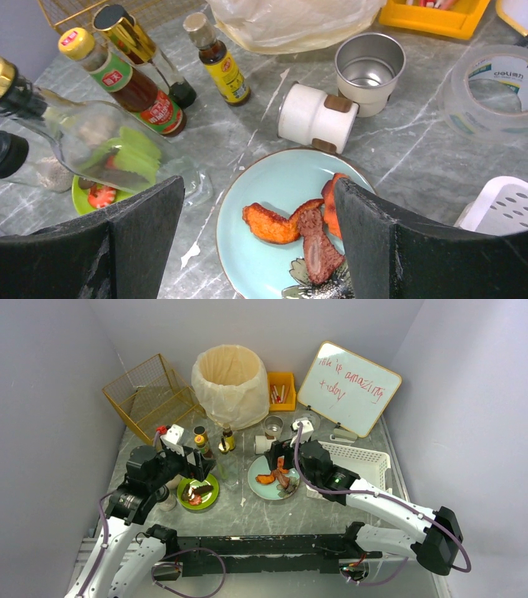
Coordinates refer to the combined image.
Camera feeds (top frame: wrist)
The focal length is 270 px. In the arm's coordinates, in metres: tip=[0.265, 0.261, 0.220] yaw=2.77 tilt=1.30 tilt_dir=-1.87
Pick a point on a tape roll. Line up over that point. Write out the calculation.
Tape roll: at (492, 93)
Going straight down, the gripper lands at: (303, 227)
Gap right in the picture ≈ 0.248 m
Gap up in the picture ≈ 0.163 m
Picture right, in the arm's axes = (cos(yaw), sin(yaw)) = (cos(2.77), sin(2.77)) = (-0.932, 0.363)
Picture up, in the arm's axes = (-sin(yaw), cos(yaw)) = (-0.363, -0.932)
Move = gap right * picture right + gap up * picture up = 0.248 * (-0.932, 0.363) + 0.163 * (-0.363, -0.932) = (-0.290, -0.062) m
Goal = tip + move = (0.265, 0.261) + (-0.290, -0.062) = (-0.025, 0.199) m
Distance to move = sqrt((-0.290)^2 + (-0.062)^2) = 0.297 m
Lined up before moving (within 0.02 m)? 0.297 >= 0.02, so no
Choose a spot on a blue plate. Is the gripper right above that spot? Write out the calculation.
Blue plate: at (274, 181)
Going straight down, the gripper lands at: (303, 227)
Gap right in the picture ≈ -0.038 m
Gap up in the picture ≈ 0.062 m
Picture right, in the arm's axes = (cos(yaw), sin(yaw)) = (cos(2.77), sin(2.77)) = (-0.932, 0.363)
Picture up, in the arm's axes = (-sin(yaw), cos(yaw)) = (-0.363, -0.932)
Move = gap right * picture right + gap up * picture up = -0.038 * (-0.932, 0.363) + 0.062 * (-0.363, -0.932) = (0.013, -0.072) m
Goal = tip + move = (0.265, 0.261) + (0.013, -0.072) = (0.278, 0.189) m
Distance to move = sqrt(0.013^2 + (-0.072)^2) = 0.073 m
Lined up (within 0.02 m)? 0.073 >= 0.02, so no
